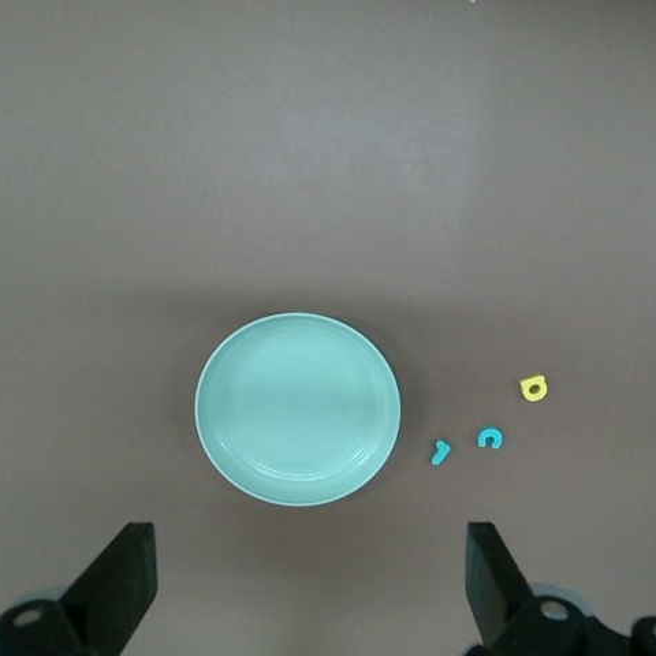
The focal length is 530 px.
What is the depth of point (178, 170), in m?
0.483
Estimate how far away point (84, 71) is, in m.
0.462
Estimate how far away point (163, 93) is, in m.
0.468
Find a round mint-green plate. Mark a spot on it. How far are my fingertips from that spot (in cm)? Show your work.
Where the fingertips would meet: pixel (312, 534), depth ≈ 16.4 cm
Round mint-green plate: pixel (297, 395), depth ≈ 53.1 cm
Forward = object depth - fingertip depth = 53.1 - 16.4 = 36.7 cm
Right of the fingertips ≈ -3.8 cm
Down from the fingertips ≈ -0.1 cm
Distance = sqrt(forward^2 + right^2 + down^2) = sqrt(36.7^2 + (-3.8)^2 + (-0.1)^2) = 36.9 cm
